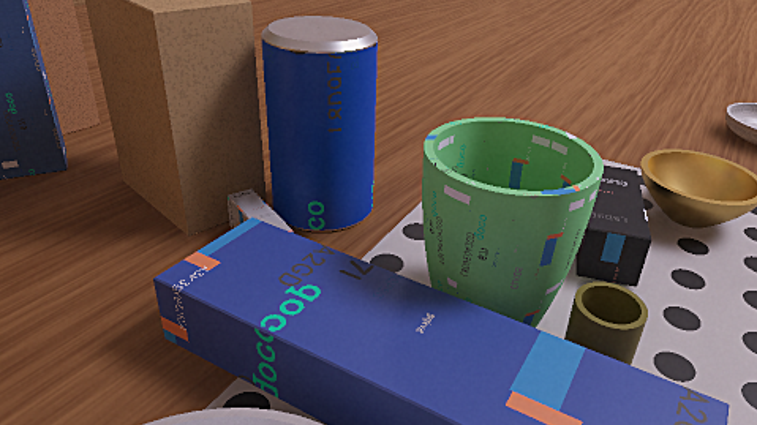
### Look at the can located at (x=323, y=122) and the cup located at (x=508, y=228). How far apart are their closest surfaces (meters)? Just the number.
0.062

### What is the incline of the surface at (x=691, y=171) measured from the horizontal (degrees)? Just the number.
57

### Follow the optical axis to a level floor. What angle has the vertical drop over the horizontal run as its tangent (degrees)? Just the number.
31

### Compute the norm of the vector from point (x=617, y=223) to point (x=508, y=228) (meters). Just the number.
0.119

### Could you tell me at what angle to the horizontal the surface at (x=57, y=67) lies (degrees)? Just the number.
90

